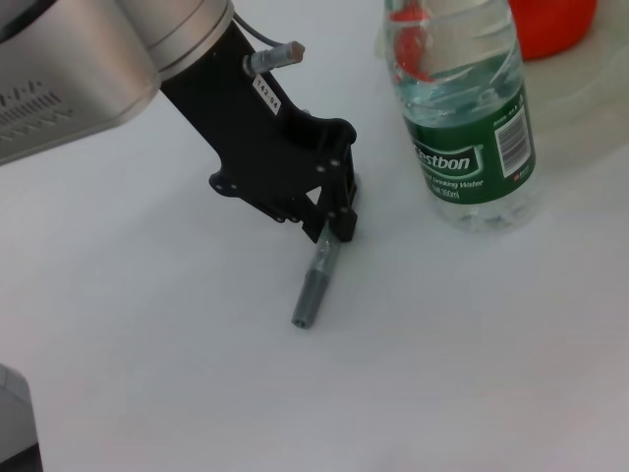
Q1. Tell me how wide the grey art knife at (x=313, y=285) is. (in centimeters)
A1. Approximately 1.3 cm.

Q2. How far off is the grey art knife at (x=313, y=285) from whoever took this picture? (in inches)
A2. Somewhere near 12.8 in.

